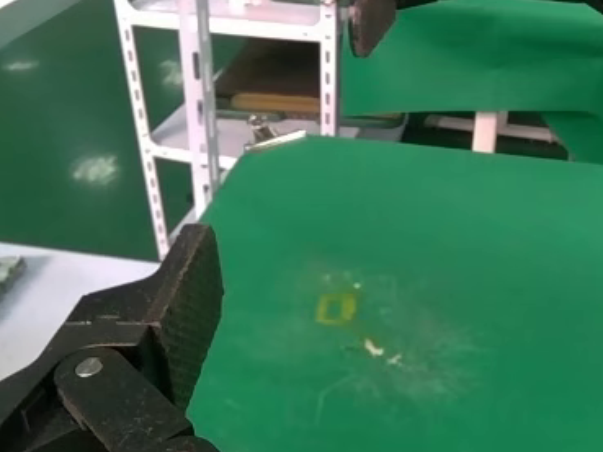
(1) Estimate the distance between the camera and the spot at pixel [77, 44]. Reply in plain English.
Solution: 321.7 centimeters, roughly.
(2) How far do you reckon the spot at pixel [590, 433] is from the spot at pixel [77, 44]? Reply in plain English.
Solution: Roughly 311.2 centimeters.
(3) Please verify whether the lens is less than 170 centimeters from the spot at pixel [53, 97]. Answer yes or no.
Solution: No
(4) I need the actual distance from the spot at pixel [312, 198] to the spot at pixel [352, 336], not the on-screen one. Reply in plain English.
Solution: Looks like 20.1 centimeters.
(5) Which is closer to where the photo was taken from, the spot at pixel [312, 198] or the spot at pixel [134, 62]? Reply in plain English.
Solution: The spot at pixel [312, 198] is nearer the lens.
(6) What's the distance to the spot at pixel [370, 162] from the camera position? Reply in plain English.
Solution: It's about 79.7 centimeters away.
